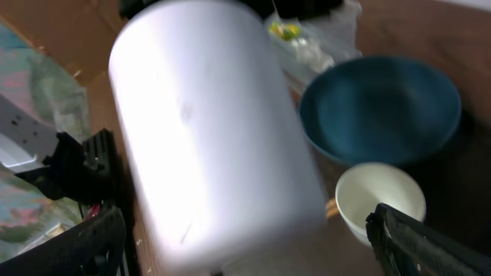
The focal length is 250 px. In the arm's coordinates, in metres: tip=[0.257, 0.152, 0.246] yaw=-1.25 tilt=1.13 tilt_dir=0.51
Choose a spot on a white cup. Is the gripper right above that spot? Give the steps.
White cup: at (374, 183)
Going straight down, the gripper lands: below the picture
Gap right in the picture ≈ 0.075 m
Gap up in the picture ≈ 0.087 m
Picture right, in the arm's axes = (cos(yaw), sin(yaw)) = (cos(-1.25), sin(-1.25)) = (0.315, -0.949)
Picture up, in the arm's axes = (-sin(yaw), cos(yaw)) = (0.949, 0.315)
Move = gap right * picture right + gap up * picture up = 0.075 * (0.315, -0.949) + 0.087 * (0.949, 0.315) = (0.106, -0.044) m
Target = tip + move = (0.257, 0.152) + (0.106, -0.044) = (0.363, 0.108) m
Length of the move = sqrt(0.106^2 + (-0.044)^2) = 0.115 m
Lined up (within 0.02 m)? 0.115 >= 0.02, so no
